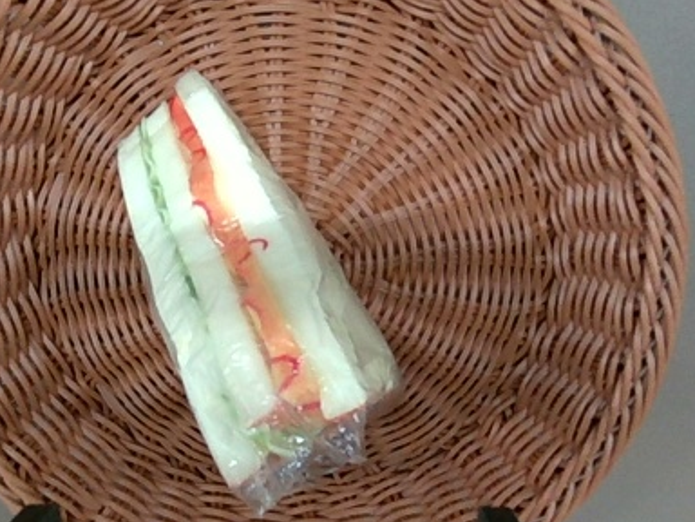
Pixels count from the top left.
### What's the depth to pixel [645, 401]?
Roughly 262 mm

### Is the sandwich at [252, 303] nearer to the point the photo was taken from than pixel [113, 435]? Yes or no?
Yes

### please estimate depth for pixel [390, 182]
Roughly 287 mm

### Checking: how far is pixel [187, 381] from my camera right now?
Roughly 203 mm

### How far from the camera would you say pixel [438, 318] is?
Roughly 300 mm

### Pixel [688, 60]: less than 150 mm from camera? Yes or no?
No

